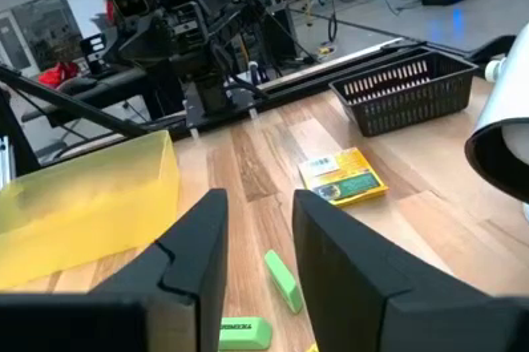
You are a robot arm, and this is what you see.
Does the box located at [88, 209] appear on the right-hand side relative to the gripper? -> no
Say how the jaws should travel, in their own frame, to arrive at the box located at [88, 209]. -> left: 6.0 inches, down: 7.3 inches, forward: 12.1 inches
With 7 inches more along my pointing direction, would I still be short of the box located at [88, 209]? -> yes
